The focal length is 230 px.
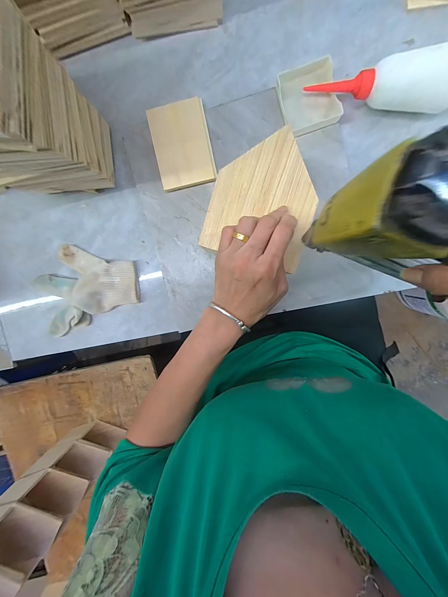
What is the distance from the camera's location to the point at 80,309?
353 mm

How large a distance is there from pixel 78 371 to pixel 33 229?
438 millimetres

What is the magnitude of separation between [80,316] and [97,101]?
32.0cm

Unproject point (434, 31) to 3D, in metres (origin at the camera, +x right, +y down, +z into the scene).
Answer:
(0.282, -0.358, 0.312)

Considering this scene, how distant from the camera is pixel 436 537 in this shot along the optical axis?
0.134 meters

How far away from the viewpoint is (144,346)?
1120 millimetres

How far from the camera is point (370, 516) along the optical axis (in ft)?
0.470

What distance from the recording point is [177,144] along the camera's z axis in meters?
0.324

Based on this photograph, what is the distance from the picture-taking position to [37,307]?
1.264 feet

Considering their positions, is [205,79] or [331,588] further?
[205,79]

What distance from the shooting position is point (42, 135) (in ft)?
0.659

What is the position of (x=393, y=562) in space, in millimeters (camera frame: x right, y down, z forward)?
(92, 144, 127)

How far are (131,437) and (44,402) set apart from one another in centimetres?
59.1

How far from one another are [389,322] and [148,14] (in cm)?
124.2

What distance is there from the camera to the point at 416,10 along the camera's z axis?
30.7 cm

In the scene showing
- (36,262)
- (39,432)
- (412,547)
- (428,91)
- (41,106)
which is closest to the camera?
(412,547)

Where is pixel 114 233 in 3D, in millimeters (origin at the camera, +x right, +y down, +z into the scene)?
(-174, -104, 371)

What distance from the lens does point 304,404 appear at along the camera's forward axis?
22.5cm

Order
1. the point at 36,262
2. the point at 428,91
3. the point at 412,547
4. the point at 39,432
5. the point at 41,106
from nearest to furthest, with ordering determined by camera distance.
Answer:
the point at 412,547, the point at 41,106, the point at 428,91, the point at 36,262, the point at 39,432

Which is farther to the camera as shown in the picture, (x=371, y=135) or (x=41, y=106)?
(x=371, y=135)

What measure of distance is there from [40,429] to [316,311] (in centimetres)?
85.5

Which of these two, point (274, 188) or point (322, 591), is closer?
point (322, 591)

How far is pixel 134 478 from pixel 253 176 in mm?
340
